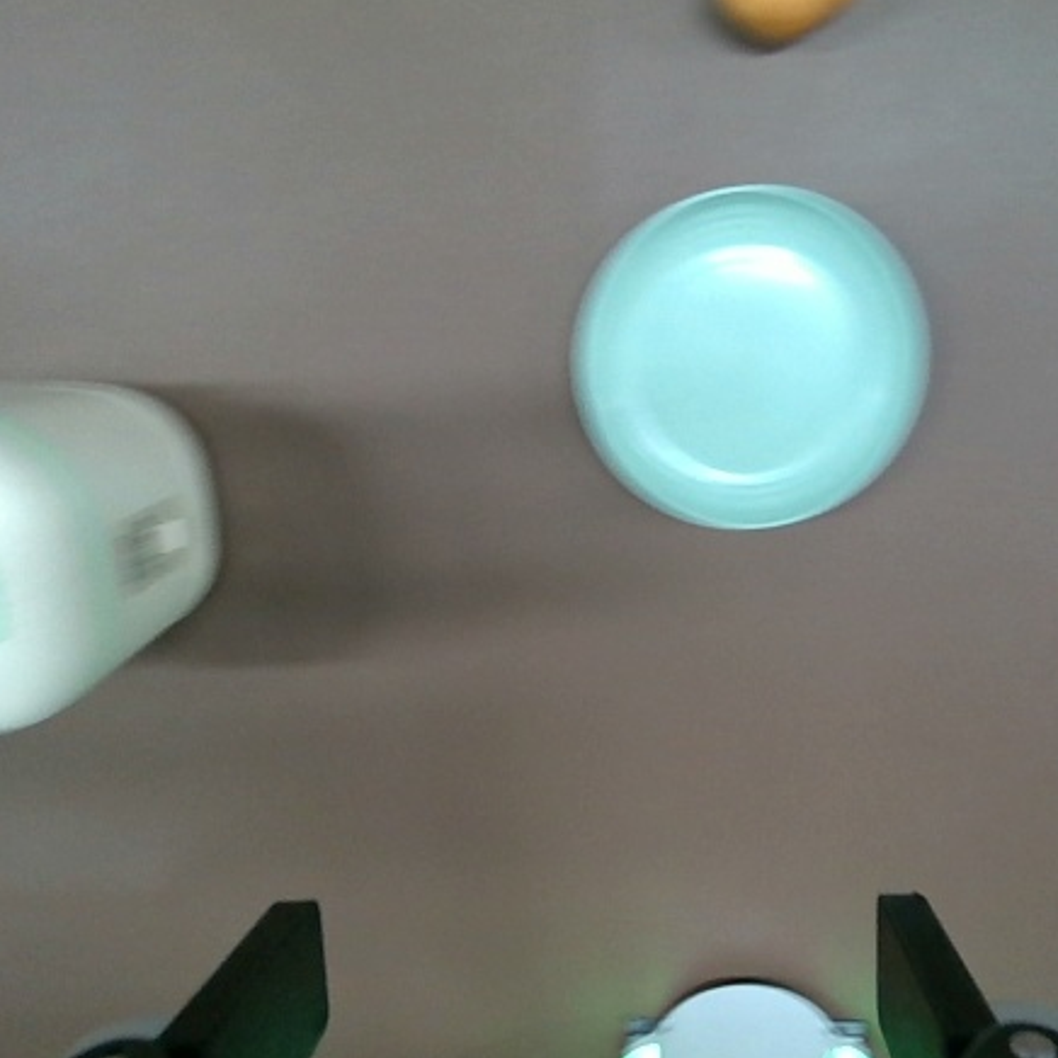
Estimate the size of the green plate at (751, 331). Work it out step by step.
Physical size ≈ 20.9 cm
Opposite edges: (573, 356), (928, 356)
Size in pixels = 928 − 573 = 355 px
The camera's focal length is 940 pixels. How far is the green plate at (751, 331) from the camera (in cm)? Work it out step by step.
Distance = focal length × physical size / size in pixels = 940 × 20.9 / 355 = 55.3 cm
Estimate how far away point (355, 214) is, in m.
0.55
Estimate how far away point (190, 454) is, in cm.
57.4
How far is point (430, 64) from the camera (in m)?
0.52
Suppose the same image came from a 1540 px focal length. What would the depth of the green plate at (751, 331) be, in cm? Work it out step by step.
Distance = focal length × physical size / size in pixels = 1540 × 20.9 / 355 = 90.7 cm
